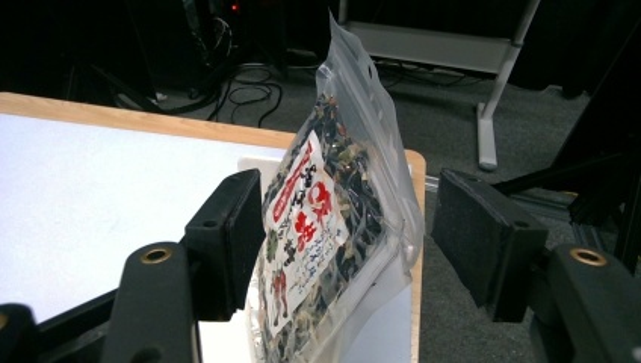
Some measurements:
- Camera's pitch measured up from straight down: 44°
